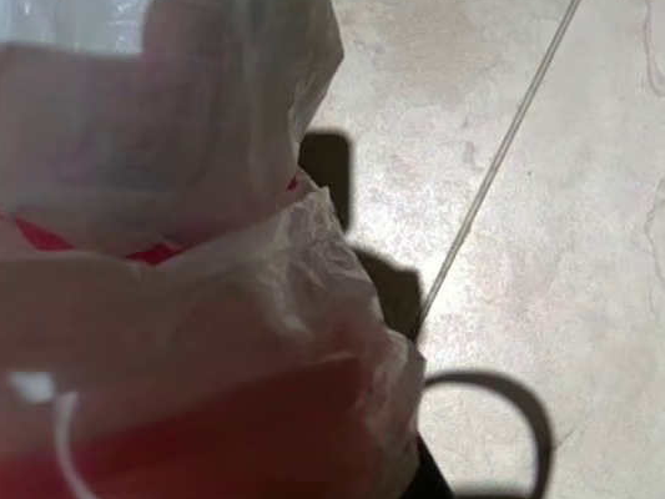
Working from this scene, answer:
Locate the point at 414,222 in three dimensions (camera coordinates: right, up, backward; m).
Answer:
(0.033, 0.011, -0.368)

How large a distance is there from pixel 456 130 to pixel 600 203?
67 millimetres

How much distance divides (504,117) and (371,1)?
0.08 meters

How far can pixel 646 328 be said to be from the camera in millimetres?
370

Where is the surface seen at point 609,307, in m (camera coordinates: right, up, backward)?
(0.113, -0.025, -0.369)

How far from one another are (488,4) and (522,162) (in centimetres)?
7.0

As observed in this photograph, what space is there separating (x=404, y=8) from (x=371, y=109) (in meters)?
0.05

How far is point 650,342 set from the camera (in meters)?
0.37

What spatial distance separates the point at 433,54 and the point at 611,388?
0.531ft

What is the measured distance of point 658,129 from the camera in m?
0.37

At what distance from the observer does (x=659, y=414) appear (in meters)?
0.37

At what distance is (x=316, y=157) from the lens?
36.8 centimetres

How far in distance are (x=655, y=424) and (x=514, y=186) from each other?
0.12 m

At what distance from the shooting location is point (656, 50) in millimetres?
370

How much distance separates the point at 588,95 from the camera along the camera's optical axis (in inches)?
14.55

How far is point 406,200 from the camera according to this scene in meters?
0.37

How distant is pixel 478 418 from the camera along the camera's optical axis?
369mm

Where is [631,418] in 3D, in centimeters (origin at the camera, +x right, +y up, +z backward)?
(12.3, -7.2, -36.9)
